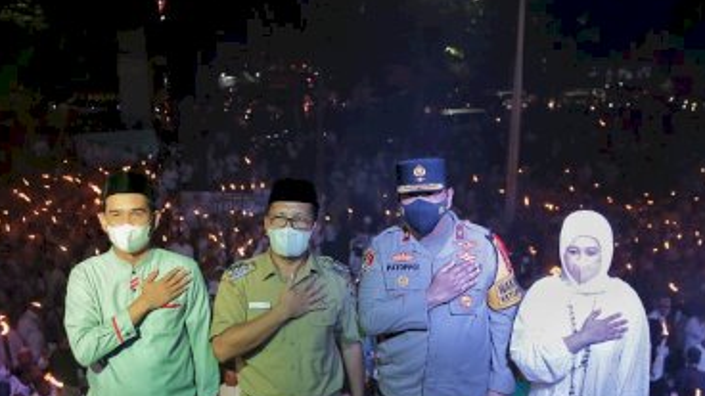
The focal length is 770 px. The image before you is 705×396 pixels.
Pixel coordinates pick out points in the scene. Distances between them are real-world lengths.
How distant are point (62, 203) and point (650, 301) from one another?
10.2 m

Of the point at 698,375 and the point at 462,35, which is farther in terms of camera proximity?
the point at 462,35

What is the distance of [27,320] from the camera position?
27.5ft

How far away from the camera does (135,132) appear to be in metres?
18.1

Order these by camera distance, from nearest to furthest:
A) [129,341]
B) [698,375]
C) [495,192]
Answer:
[129,341] → [698,375] → [495,192]

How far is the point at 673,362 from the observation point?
807 centimetres

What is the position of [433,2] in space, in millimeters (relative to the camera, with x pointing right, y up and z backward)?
(3381, 8033, -32077)

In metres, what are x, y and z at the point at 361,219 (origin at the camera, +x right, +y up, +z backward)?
(0.15, -0.36, -12.89)

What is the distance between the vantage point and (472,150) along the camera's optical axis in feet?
66.3

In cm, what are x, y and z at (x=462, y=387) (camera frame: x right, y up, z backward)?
(63, -108, -428)

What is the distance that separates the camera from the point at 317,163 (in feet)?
56.4

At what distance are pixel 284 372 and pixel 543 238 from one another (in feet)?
28.8

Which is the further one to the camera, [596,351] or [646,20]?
[646,20]

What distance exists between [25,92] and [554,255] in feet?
62.8

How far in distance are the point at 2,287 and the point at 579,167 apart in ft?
40.9

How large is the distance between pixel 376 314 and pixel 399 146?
1773 cm

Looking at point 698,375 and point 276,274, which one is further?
point 698,375

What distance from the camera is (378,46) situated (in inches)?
1157

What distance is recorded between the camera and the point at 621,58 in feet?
91.1

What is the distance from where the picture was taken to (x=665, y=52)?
25.5m

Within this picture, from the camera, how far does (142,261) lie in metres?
4.02

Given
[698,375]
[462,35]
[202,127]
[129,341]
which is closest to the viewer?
[129,341]

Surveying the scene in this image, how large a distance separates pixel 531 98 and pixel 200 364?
2400 cm
